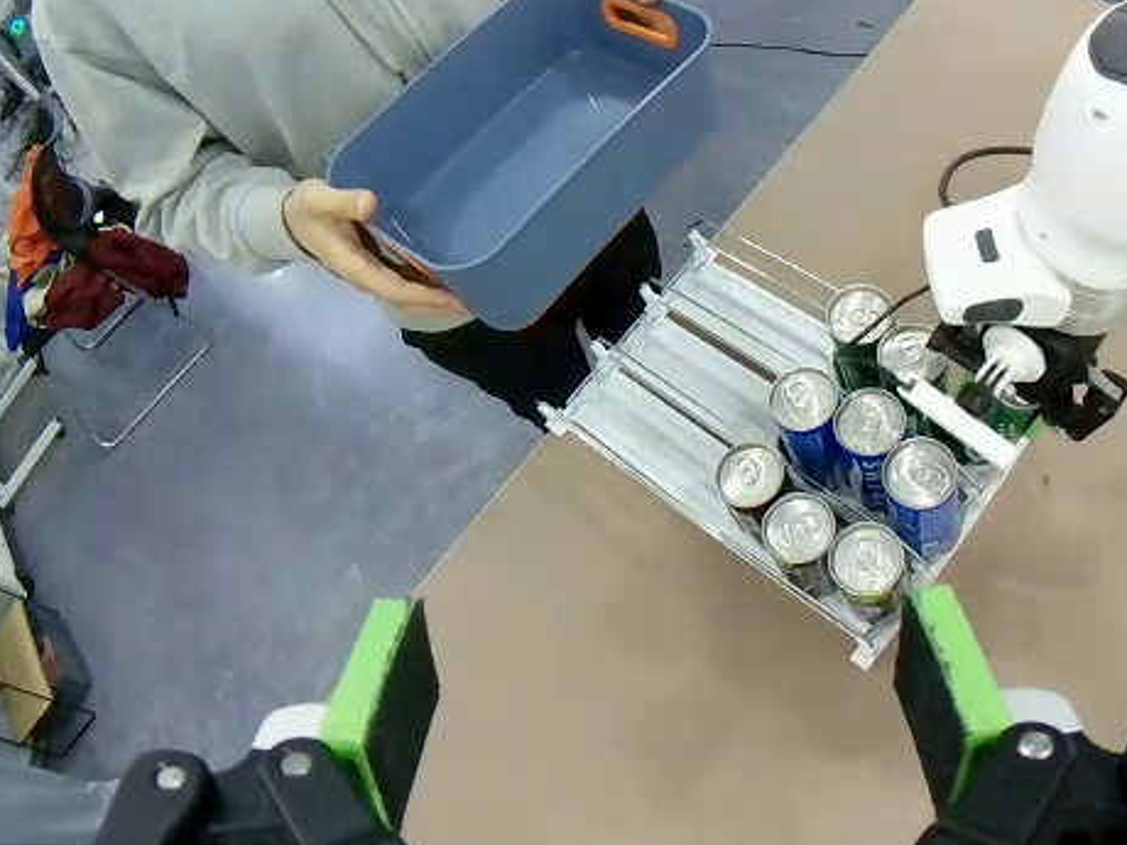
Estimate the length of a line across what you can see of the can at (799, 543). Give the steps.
Real size ≈ 4.4 cm
Opposite edges: (766, 540), (829, 546)
Size in pixels = √((829 - 766)² + (546 - 540)²) = 63 px
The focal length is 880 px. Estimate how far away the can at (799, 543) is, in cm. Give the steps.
Distance = focal length · real size / size in pixels = 880 · 4.4 / 63 = 61.5 cm
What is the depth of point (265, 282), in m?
2.442
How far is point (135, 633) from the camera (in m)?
1.935
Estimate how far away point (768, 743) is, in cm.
64.5
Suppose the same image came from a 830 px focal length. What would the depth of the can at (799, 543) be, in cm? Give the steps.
Distance = focal length · real size / size in pixels = 830 · 4.4 / 63 = 58.0 cm
